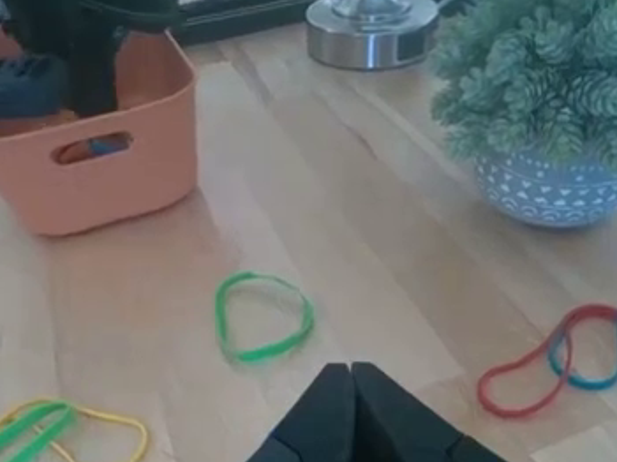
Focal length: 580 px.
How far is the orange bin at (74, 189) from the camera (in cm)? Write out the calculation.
Actual span ~ 12.3 cm
Edges: (10, 202), (192, 95)
Span in the image = sqrt((192 - 10)**2 + (202 - 95)**2) = 211 px
Distance from the camera = focal length * actual span / span in the image = 580 * 12.3 / 211 = 33.8 cm
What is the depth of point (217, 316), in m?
0.31
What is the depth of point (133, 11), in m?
0.34
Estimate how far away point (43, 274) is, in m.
0.35
